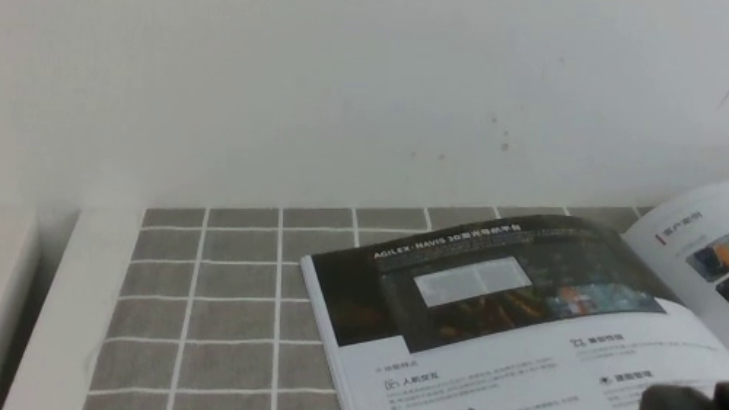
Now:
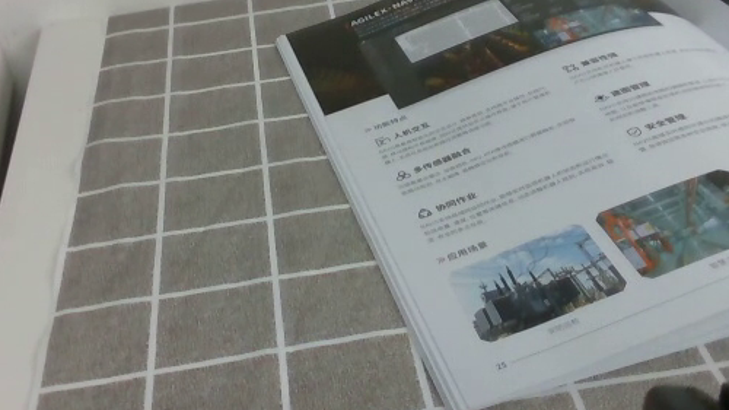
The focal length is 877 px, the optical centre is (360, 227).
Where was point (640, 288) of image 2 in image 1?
out of view
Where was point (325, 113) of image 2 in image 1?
[339, 344]
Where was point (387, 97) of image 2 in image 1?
[400, 338]
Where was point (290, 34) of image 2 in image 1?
[315, 255]
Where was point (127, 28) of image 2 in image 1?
[162, 223]
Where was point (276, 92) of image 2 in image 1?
[294, 313]
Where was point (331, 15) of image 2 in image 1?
[356, 243]
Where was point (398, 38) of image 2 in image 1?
[417, 279]
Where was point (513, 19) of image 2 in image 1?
[528, 281]
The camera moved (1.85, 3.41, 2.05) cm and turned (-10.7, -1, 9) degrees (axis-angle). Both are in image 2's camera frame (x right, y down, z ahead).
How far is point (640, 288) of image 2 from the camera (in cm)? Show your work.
Match in image 1: out of view, so can't triangulate
Depth by eye ≈ 33.1 cm
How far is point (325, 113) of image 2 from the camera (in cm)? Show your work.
Match in image 1: (339, 344)
Lens distortion: small
Corrected for the turn = (339, 344) rotated by (10.7, 1, -9) degrees = (360, 181)
Disparity in y = 181 - 113 = 68 px
Pixels from centre = 181 - 227 = -46 px
Depth = (focal length · move down - pixels from centre · move ahead) / disparity = (877 · 3.41 - (-46) · 2.05) / 68 = (2990.57 - (-94.3)) / 68 = 3084.87 / 68 = 45.4 cm
